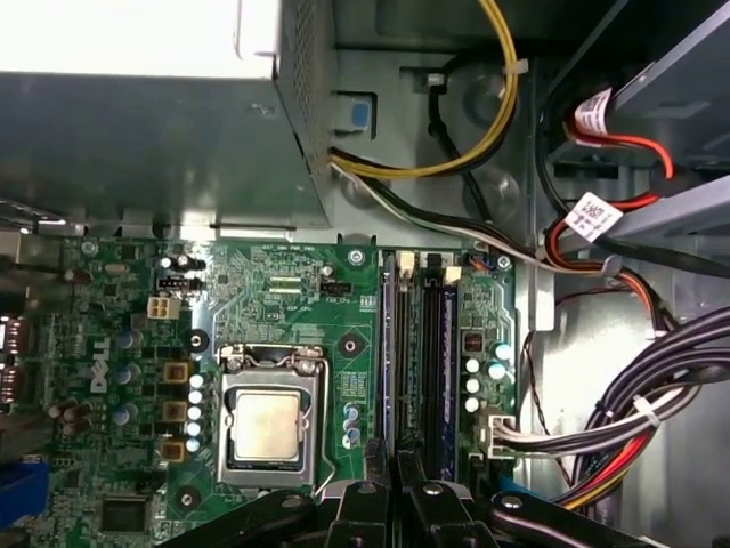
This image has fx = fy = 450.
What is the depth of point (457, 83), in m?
0.243
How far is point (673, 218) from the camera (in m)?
0.128
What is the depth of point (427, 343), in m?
0.214
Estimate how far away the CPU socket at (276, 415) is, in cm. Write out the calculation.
Physical size: about 4.7 cm
Edges: (220, 415), (320, 416)
Size in the image = sqrt((320 - 220)^2 + (416 - 415)^2) = 100 px
Distance from the camera = focal length * physical size / size in the image = 450 * 4.7 / 100 = 21.1 cm
